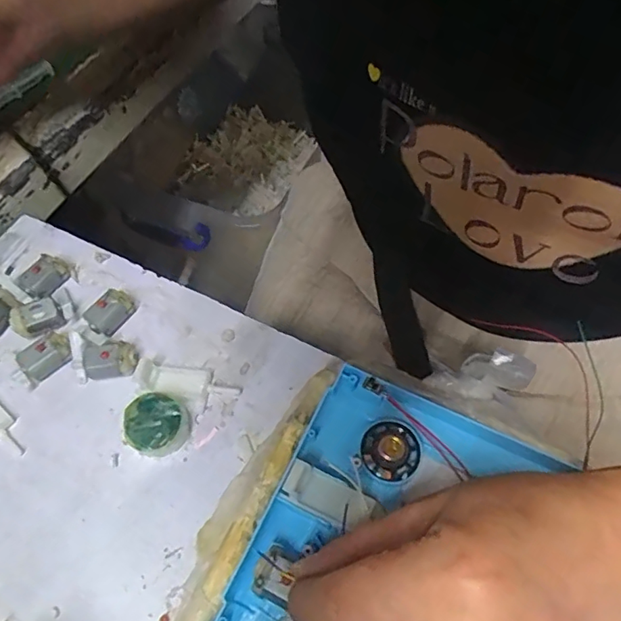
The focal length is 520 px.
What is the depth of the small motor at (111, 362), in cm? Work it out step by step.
Edge pixels: (82, 360), (139, 360)
Real span: about 3.3 cm
Apparent span = 139 - 82 = 57 px
Depth = focal length * real span / apparent span = 520 * 3.3 / 57 = 30.1 cm
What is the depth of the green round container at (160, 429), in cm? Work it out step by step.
Edge pixels: (122, 424), (190, 424)
Real span: about 3.8 cm
Apparent span = 190 - 122 = 68 px
Depth = focal length * real span / apparent span = 520 * 3.8 / 68 = 29.1 cm
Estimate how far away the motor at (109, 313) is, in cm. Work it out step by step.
Edge pixels: (91, 330), (127, 293)
Real span: about 3.2 cm
Apparent span = sqrt((127 - 91)^2 + (330 - 293)^2) = 52 px
Depth = focal length * real span / apparent span = 520 * 3.2 / 52 = 32.0 cm
